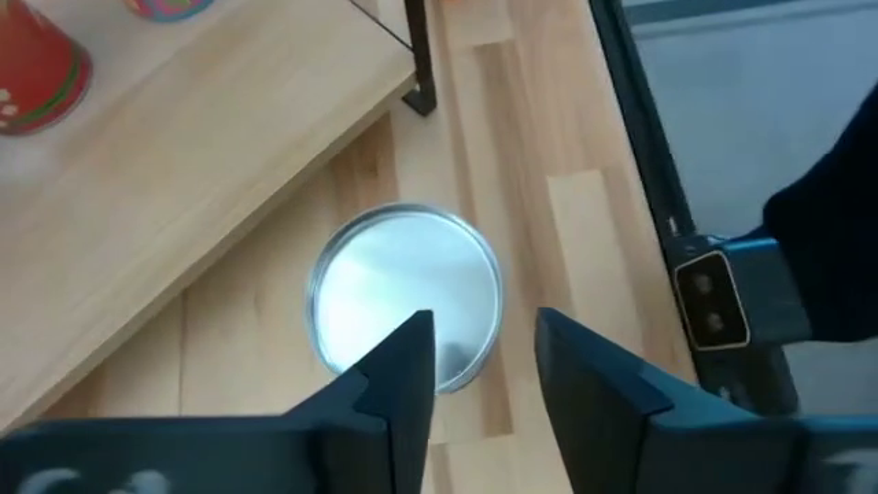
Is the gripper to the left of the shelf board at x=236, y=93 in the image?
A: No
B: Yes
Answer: A
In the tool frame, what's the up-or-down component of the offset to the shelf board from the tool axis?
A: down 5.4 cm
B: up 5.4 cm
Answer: B
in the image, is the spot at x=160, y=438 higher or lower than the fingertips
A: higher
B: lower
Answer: B
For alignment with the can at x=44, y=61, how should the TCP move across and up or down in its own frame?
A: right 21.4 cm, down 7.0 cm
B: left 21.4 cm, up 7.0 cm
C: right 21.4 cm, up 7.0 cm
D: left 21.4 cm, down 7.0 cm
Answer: B
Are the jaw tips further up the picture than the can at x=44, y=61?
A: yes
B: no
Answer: B
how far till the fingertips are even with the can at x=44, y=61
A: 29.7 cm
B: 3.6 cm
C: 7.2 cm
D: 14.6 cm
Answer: D
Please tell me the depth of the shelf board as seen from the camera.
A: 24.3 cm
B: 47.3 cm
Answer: A
